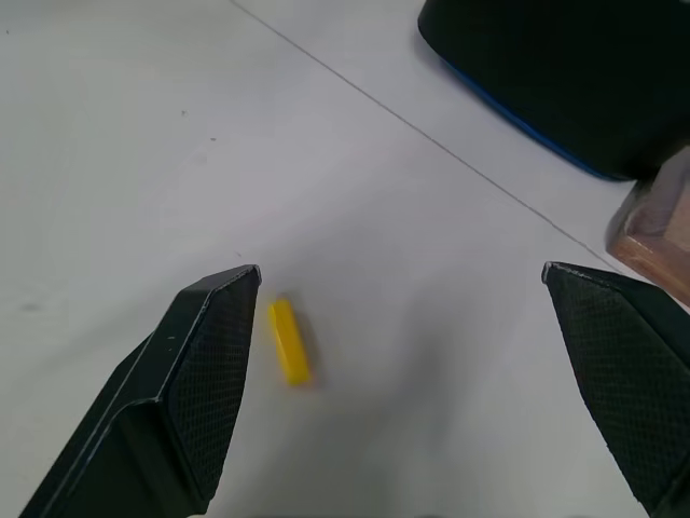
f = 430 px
(1) How much distance separates the camera from the cap @ (x=287, y=341), in cm?
Solution: 17.2
(2) Is the spot at pixel (x=326, y=305) further back in the scene than the spot at pixel (x=463, y=135)? Answer yes or no.
Solution: no
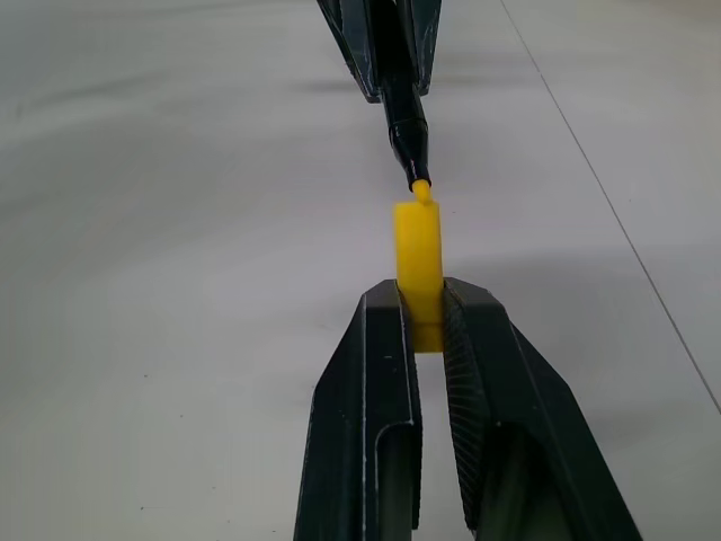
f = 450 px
(3) How much distance separates the camera from the cap @ (x=417, y=250), in cm?
Solution: 9.2
(4) Is the spot at pixel (x=599, y=212) further back in the scene than the spot at pixel (x=475, y=520)? Answer yes or no.
Solution: yes
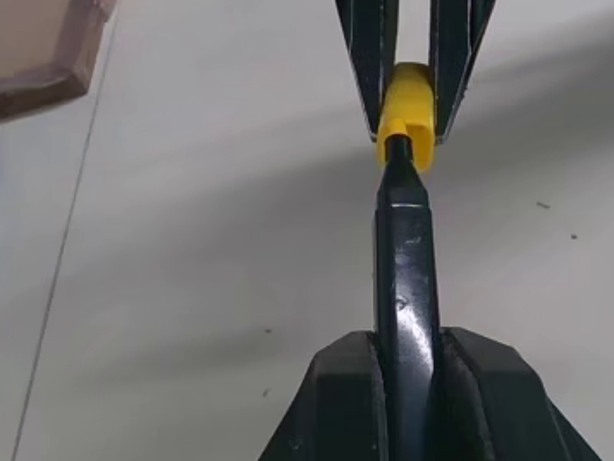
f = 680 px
(5) How much distance separates the camera from the marker @ (x=408, y=257), in cm?
Solution: 9.9
(6) Is the spot at pixel (x=221, y=164) further back in the scene than the spot at pixel (x=480, y=346)? Answer yes or no.
Solution: yes
